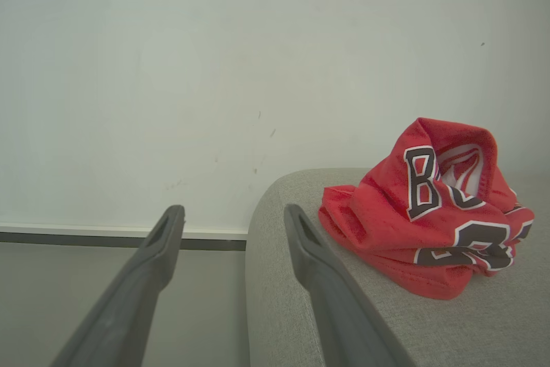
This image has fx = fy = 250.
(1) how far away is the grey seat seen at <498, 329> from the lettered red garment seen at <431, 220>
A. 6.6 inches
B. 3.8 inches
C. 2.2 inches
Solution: B
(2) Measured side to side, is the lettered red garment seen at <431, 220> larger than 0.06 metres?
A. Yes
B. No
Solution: A
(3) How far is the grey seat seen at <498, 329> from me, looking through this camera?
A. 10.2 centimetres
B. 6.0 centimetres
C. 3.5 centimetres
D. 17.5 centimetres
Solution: D
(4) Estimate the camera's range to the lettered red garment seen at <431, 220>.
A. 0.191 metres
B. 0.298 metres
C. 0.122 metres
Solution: A
